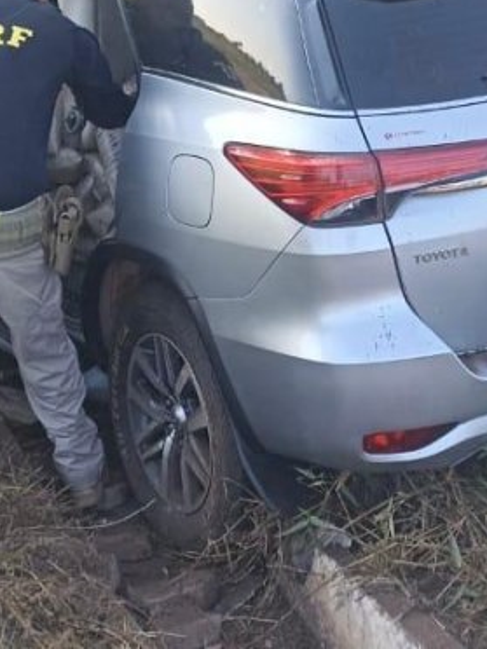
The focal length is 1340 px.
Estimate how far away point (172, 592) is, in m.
3.748
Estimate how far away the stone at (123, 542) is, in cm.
404.7
